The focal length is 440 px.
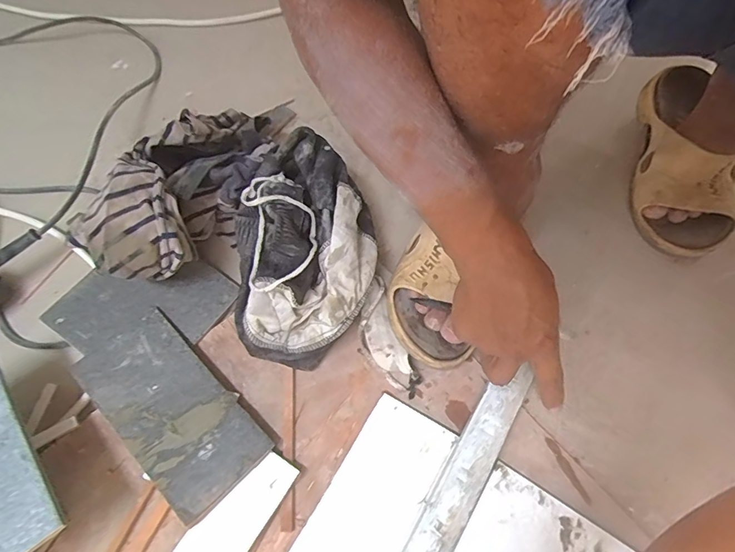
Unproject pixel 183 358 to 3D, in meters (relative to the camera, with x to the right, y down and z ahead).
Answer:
(-0.184, 0.082, 0.443)

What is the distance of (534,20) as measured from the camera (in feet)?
0.745

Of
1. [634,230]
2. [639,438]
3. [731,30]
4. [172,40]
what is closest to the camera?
[731,30]

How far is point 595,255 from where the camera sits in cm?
52.8

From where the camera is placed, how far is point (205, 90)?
676 mm

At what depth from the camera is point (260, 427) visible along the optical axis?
41.7cm

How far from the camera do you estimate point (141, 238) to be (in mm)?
408

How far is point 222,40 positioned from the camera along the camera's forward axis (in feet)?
2.274

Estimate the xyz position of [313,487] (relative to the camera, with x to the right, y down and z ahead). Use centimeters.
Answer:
(-5.0, 19.5, 40.8)

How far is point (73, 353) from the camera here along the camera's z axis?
47.7 centimetres

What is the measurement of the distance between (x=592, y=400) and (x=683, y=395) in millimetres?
97

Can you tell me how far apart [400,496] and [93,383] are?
0.311 m

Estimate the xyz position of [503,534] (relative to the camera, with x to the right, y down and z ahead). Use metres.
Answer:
(0.119, 0.225, 0.385)

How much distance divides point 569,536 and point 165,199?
0.480m

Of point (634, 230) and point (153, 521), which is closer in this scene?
point (153, 521)

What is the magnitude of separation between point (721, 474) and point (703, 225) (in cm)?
26.6

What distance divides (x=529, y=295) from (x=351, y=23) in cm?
22.8

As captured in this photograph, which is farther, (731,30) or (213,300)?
(213,300)

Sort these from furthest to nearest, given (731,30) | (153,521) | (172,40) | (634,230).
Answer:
(172,40) → (634,230) → (153,521) → (731,30)

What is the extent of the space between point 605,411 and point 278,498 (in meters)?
0.329

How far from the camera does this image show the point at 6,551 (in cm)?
32.0

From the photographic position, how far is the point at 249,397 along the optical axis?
447 millimetres

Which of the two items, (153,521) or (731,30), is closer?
(731,30)
